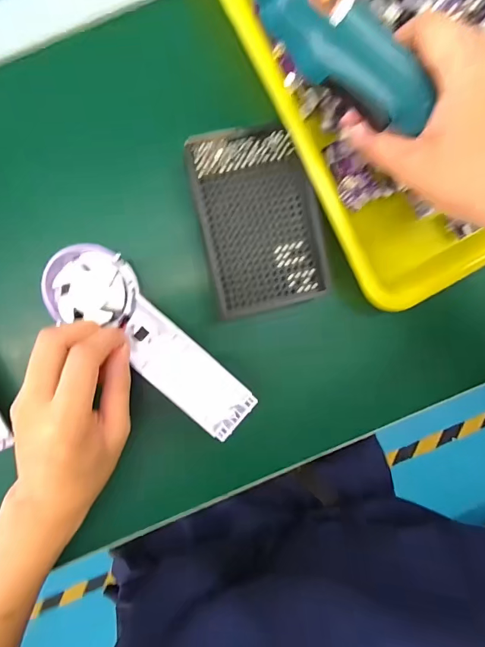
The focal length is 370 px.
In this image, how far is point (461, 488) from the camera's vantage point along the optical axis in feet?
3.666

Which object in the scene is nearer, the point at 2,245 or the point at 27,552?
the point at 27,552

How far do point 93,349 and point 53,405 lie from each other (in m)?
0.040

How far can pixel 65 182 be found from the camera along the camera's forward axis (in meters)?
0.409

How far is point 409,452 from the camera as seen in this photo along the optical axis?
1.173 m

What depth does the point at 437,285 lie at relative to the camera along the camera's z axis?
0.329 meters

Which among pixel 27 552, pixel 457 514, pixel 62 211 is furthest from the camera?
pixel 457 514

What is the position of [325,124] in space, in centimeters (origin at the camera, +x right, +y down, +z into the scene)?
(6.0, -15.5, 31.5)

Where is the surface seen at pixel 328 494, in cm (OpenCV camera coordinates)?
(8.4, 17.8, 40.3)

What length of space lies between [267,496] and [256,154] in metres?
0.345

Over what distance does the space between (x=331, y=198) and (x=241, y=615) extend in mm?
310

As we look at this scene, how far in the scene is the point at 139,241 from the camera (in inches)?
19.53

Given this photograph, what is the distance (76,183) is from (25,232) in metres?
0.093

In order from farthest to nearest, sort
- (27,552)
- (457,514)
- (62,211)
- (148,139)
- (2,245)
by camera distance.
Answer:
1. (457,514)
2. (148,139)
3. (62,211)
4. (2,245)
5. (27,552)

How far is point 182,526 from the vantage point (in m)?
0.382

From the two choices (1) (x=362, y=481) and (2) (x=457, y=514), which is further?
(2) (x=457, y=514)

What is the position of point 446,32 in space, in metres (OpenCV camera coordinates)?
(0.102, -0.152, 0.225)

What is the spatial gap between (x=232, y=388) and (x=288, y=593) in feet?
0.499

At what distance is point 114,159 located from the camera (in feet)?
1.488

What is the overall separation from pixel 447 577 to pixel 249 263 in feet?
0.880

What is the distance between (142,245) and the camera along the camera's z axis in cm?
49.9

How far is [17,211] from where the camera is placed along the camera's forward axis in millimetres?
360

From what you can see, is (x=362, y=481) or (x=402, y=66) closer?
(x=402, y=66)
